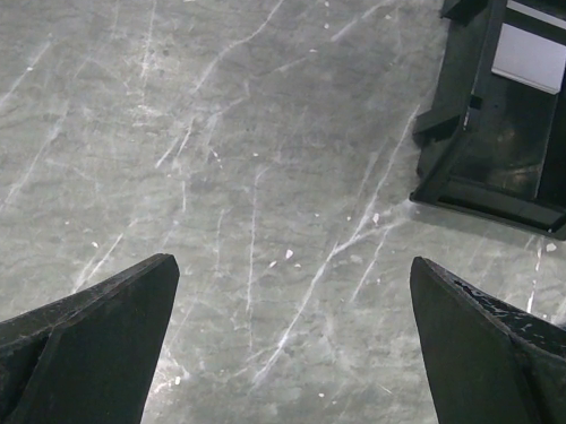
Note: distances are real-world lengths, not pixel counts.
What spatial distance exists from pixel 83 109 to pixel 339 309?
21.6cm

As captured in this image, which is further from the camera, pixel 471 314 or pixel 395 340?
pixel 395 340

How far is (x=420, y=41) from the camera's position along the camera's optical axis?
319 millimetres

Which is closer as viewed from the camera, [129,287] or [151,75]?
[129,287]

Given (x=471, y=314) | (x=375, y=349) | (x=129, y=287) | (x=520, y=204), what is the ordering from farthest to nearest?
(x=375, y=349), (x=520, y=204), (x=129, y=287), (x=471, y=314)

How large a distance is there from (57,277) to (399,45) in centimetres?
28.2

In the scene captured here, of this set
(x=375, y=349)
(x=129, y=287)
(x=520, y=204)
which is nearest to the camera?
(x=129, y=287)

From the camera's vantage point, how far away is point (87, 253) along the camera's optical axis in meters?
0.292

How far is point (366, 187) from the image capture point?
1.029 feet

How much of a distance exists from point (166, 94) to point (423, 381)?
0.891 ft

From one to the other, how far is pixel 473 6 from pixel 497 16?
0.043 m

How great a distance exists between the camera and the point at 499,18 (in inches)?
9.52

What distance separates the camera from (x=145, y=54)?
29.7 cm

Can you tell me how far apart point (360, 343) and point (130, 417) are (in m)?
0.221

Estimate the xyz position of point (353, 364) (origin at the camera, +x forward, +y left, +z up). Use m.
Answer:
(0.312, -0.051, -0.109)

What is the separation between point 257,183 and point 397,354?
0.521 feet

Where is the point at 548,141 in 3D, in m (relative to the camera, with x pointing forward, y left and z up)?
(0.328, -0.205, 0.054)

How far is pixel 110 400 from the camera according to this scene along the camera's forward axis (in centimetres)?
10.6

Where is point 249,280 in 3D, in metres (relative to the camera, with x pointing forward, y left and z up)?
(0.304, 0.022, -0.047)

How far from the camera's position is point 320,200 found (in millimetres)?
310

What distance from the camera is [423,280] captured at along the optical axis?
132 mm

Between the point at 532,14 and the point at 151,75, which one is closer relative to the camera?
the point at 151,75

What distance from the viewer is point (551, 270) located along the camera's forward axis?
0.331 m
